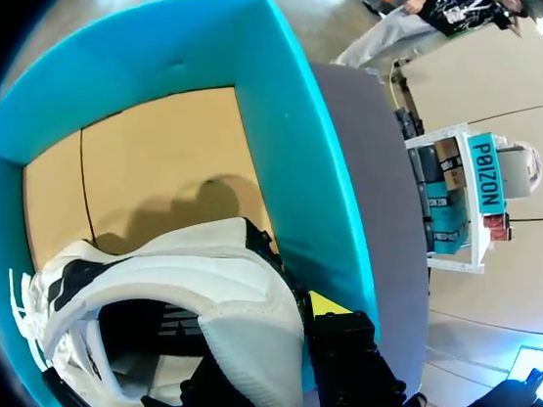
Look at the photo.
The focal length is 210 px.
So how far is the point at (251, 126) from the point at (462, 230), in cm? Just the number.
140.5
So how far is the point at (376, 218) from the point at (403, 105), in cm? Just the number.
204.6
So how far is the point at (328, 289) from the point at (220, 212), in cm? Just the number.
13.3
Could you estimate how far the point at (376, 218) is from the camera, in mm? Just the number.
298
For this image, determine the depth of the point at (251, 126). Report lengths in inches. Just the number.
8.2
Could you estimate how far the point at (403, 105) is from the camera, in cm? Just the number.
161.8
